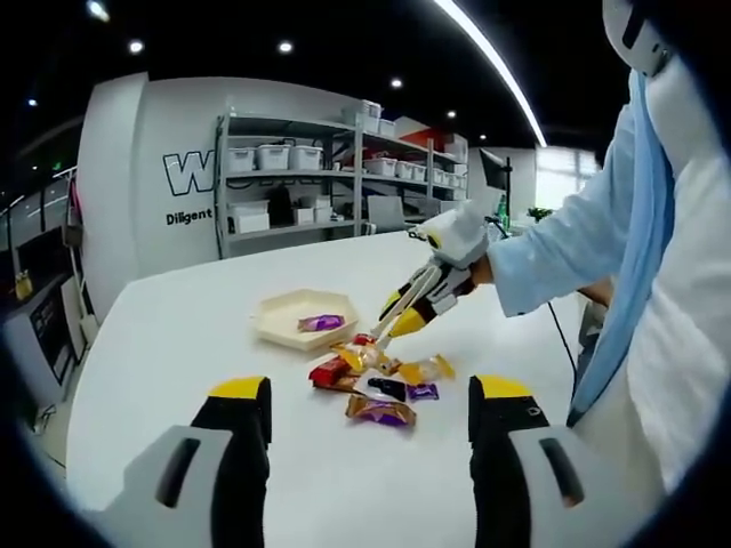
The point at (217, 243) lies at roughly 226.6 centimeters from the camera.
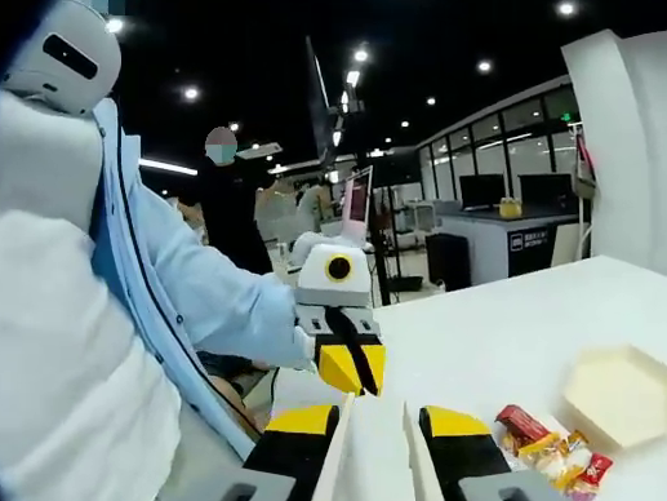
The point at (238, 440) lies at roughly 27.2 centimeters from the camera.
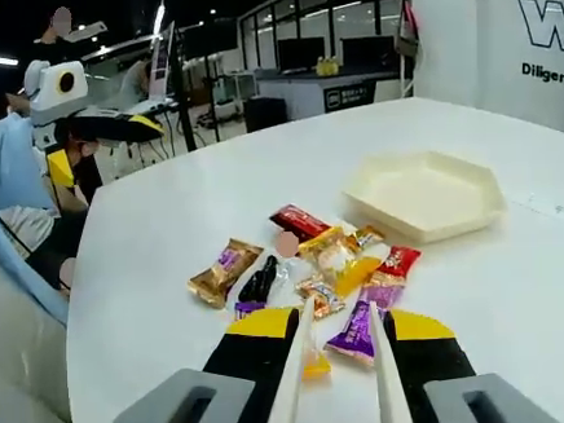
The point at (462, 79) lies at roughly 182.5 centimeters from the camera.
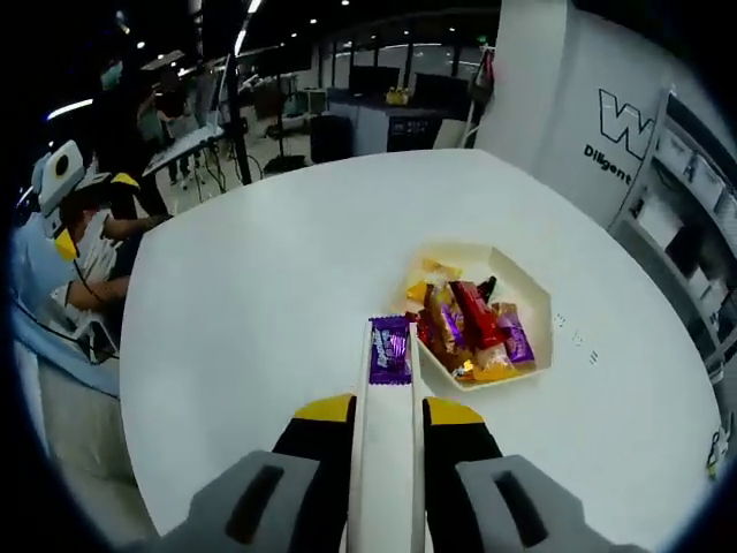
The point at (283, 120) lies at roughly 326.2 centimeters from the camera.
